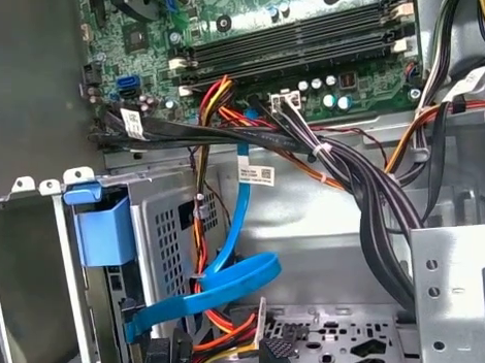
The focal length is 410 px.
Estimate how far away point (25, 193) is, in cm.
21.1
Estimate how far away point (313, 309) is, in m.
0.321
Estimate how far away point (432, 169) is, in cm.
19.9
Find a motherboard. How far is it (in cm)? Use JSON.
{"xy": [313, 24], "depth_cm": 27.0}
